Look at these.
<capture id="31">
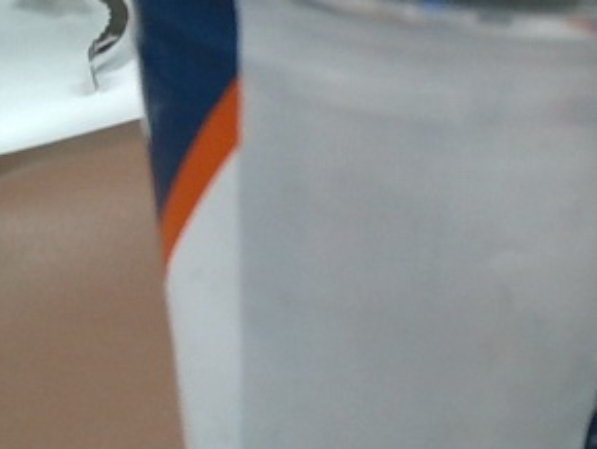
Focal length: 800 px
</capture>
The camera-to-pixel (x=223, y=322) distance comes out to 8.5 centimetres.
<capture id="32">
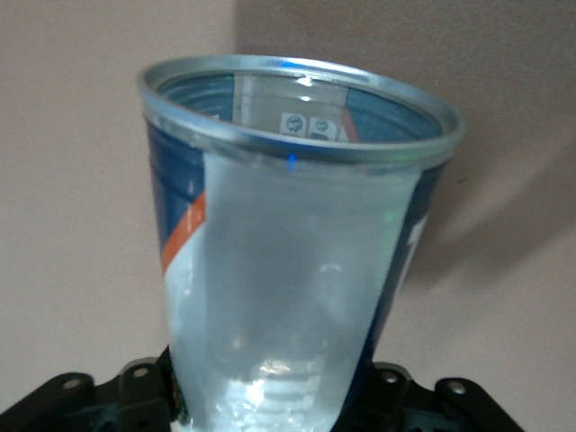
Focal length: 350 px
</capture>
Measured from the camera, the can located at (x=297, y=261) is 8.7 centimetres away.
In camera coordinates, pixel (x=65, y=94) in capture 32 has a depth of 14.5 centimetres.
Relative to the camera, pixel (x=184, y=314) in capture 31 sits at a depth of 9.1 centimetres.
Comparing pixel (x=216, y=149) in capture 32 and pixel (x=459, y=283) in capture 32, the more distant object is pixel (x=459, y=283) in capture 32.
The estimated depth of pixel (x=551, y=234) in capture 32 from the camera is 12.7 centimetres.
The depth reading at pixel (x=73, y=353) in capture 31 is 33.9 centimetres.
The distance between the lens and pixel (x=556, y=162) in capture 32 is 11.5 centimetres.
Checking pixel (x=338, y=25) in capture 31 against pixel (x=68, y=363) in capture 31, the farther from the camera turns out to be pixel (x=68, y=363) in capture 31.
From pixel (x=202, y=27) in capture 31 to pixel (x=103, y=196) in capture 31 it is 35.2 centimetres.
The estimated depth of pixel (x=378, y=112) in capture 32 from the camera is 12.8 centimetres.
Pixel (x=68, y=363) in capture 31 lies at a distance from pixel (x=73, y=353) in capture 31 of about 0.5 centimetres.
